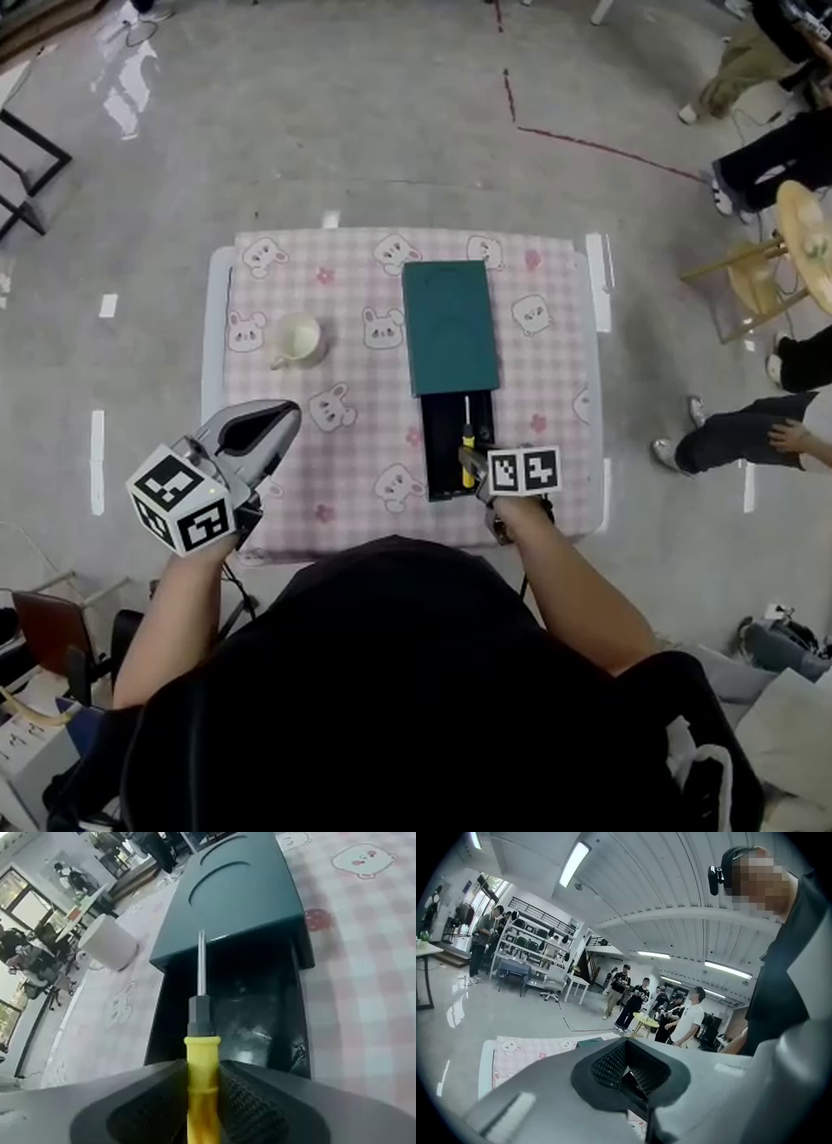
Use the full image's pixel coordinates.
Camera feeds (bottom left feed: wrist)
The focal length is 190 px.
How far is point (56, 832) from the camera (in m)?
3.56
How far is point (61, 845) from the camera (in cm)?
373.8
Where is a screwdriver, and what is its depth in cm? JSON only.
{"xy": [201, 1107], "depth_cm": 8.8}
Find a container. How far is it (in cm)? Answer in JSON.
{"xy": [243, 1013], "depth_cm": 17.3}
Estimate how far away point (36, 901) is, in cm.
389.1
